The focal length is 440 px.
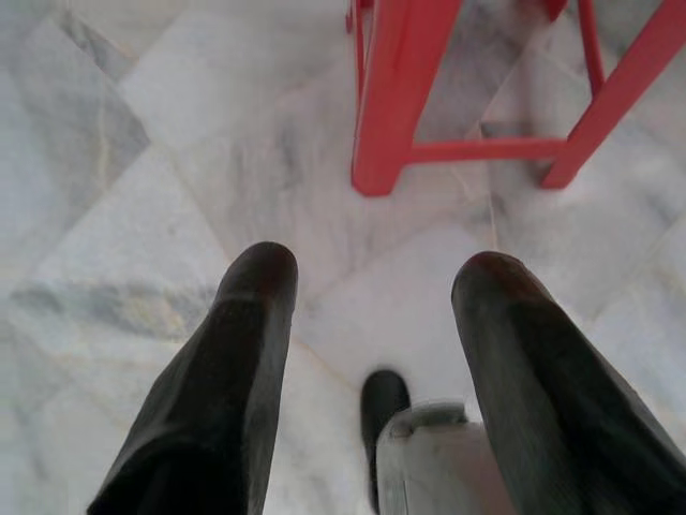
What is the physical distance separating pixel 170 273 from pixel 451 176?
465mm

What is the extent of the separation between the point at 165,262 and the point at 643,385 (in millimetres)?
738

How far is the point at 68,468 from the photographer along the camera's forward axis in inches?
24.84

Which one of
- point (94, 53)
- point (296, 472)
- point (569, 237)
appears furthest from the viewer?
point (94, 53)

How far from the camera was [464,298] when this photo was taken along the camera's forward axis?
0.325 ft

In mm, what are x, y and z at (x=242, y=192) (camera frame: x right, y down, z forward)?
(-165, -107, 701)

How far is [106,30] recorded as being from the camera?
78.0cm

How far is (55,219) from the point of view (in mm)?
705

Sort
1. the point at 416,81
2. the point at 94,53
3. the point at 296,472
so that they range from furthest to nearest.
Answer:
1. the point at 94,53
2. the point at 296,472
3. the point at 416,81

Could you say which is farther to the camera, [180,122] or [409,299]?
[180,122]

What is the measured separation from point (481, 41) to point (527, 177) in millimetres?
253

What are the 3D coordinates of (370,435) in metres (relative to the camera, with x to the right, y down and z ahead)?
(0.034, 0.241, 0.602)

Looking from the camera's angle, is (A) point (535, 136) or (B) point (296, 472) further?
(A) point (535, 136)

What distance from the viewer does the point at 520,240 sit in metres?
0.673

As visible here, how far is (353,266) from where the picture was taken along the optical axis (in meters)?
0.670

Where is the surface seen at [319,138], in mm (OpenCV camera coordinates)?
(-42, -197, 715)

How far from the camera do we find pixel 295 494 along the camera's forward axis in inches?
24.05

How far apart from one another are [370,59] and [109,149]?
0.508 m

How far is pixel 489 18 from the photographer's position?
0.749 metres

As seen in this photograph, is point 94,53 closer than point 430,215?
No

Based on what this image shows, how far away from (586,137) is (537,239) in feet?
0.574

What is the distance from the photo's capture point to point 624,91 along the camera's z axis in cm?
46.9

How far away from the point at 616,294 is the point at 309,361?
474 millimetres
